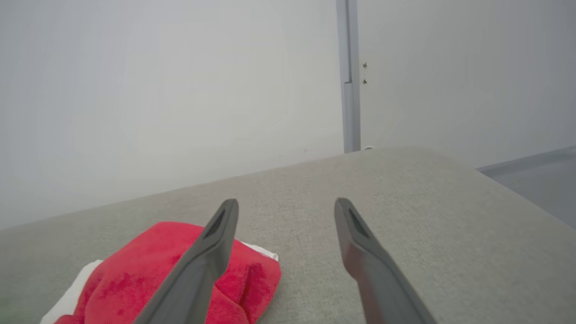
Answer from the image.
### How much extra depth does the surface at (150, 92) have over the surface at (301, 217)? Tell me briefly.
18.3cm.

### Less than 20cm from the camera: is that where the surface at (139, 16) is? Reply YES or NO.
NO

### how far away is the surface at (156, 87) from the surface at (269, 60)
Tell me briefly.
About 23.6cm apart.

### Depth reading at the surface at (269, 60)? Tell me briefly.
49.3cm from the camera.

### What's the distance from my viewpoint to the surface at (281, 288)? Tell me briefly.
20.8cm or so.

